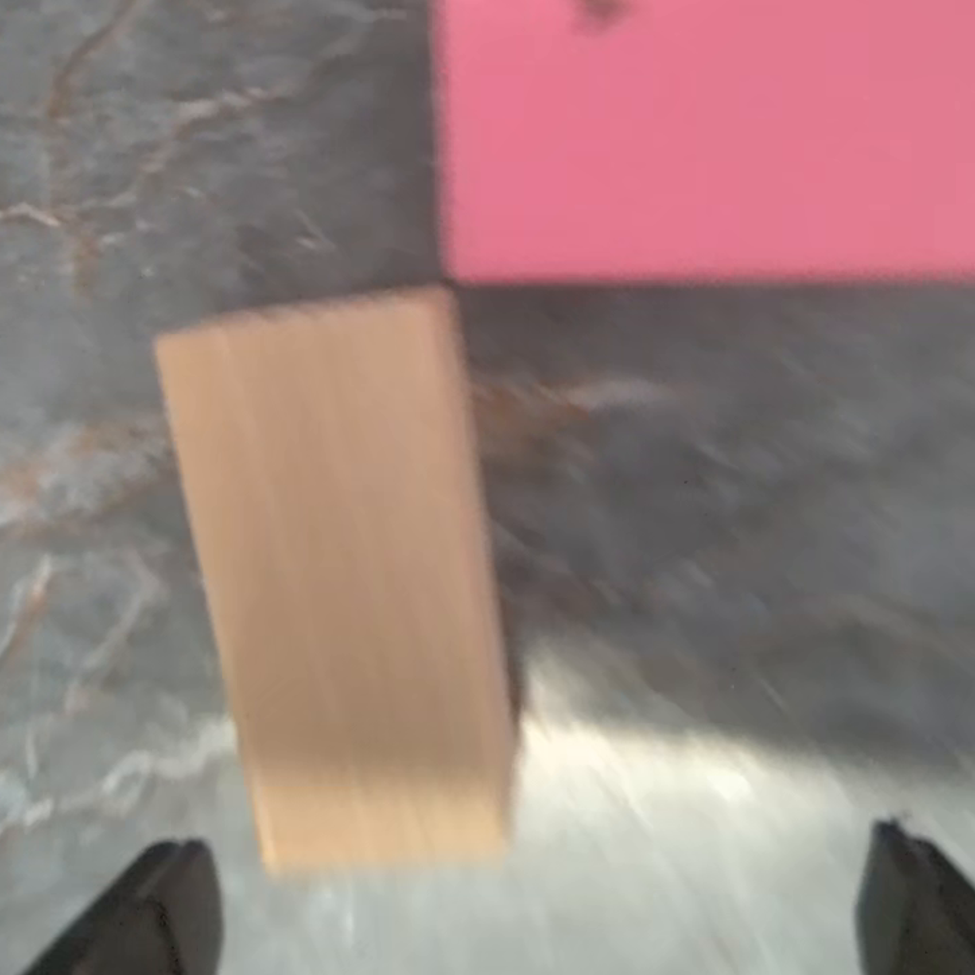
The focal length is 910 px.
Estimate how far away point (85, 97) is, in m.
0.103
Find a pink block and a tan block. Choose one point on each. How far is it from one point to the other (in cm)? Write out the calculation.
Pink block: at (734, 109), depth ~ 8.5 cm
Tan block: at (322, 395), depth ~ 9.3 cm
Difference across the image ~ 4.7 cm
Depth difference = 9.3 - 8.5 = 0.8 cm
Distance = sqrt(difference across the image**2 + depth difference**2) = sqrt(4.7**2 + 0.8**2) = 4.8 cm
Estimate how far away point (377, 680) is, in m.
0.099
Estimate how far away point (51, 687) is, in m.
0.118
